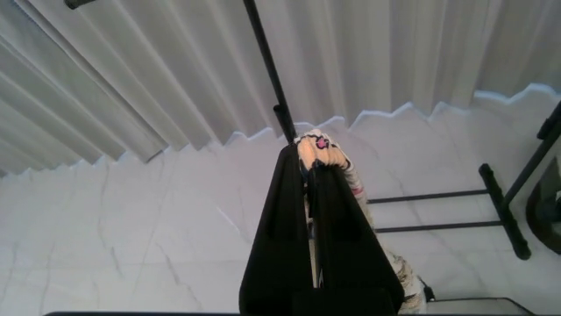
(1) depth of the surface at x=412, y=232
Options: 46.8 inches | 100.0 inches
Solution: 46.8 inches
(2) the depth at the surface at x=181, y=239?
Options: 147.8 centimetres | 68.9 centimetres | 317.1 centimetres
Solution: 147.8 centimetres
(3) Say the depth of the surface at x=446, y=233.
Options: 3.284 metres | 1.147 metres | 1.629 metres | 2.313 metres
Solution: 1.147 metres
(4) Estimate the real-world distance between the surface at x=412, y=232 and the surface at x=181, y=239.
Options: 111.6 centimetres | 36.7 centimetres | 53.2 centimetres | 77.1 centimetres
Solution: 111.6 centimetres
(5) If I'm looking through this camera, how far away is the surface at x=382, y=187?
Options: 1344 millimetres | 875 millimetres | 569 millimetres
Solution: 1344 millimetres
